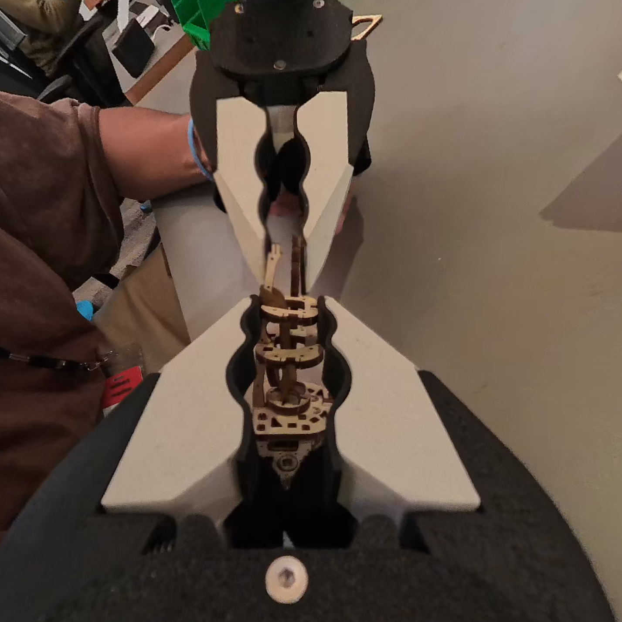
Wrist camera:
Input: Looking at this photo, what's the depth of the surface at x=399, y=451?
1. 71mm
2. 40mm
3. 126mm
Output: 1
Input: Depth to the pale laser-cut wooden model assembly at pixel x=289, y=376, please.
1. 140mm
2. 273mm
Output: 1
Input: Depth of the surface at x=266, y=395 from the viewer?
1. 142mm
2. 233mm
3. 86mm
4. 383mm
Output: 1
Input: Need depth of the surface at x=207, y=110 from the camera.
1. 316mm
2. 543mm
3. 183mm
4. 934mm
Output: 3
